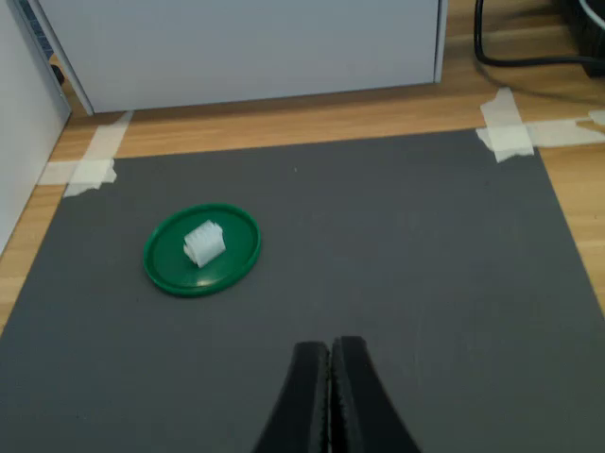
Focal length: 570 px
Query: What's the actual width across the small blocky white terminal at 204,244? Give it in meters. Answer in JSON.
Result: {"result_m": 0.030}
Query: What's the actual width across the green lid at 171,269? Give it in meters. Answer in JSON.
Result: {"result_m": 0.086}
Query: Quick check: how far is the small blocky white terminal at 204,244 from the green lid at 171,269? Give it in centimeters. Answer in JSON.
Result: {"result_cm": 3.3}
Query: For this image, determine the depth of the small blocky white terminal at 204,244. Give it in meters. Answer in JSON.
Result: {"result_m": 0.409}
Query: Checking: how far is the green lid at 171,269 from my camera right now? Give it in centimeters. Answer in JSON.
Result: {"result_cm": 42.0}
